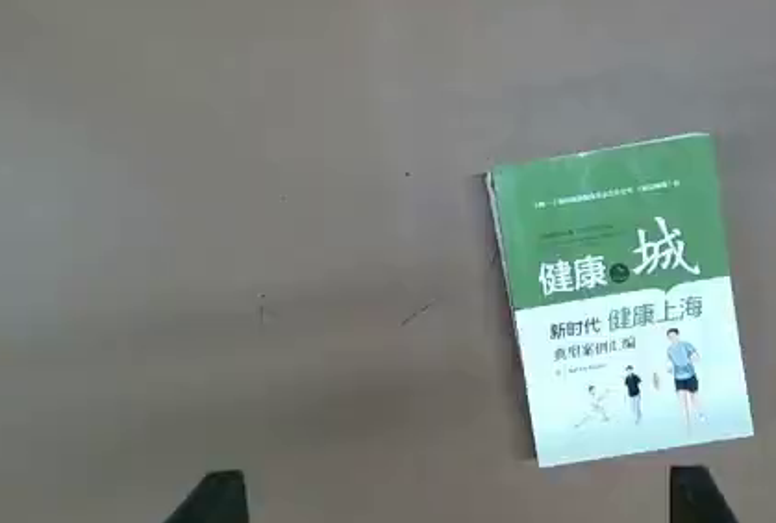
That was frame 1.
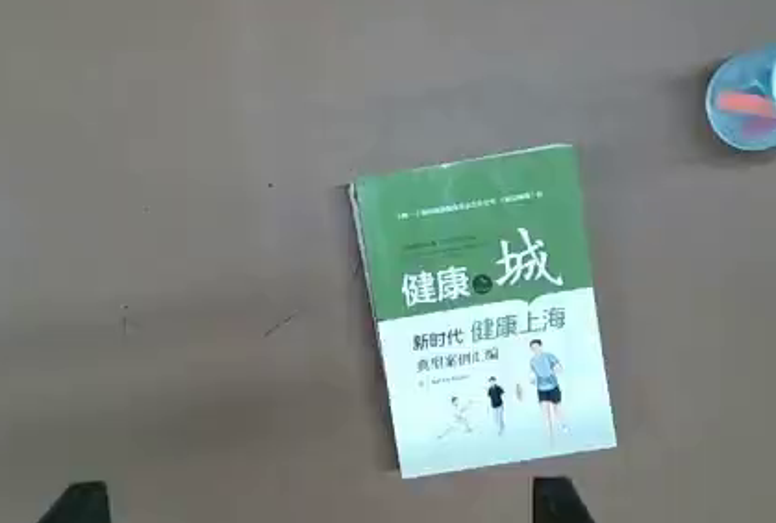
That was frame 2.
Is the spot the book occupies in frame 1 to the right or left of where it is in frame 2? right
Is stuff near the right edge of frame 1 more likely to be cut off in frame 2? no
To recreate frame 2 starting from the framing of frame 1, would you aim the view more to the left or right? right
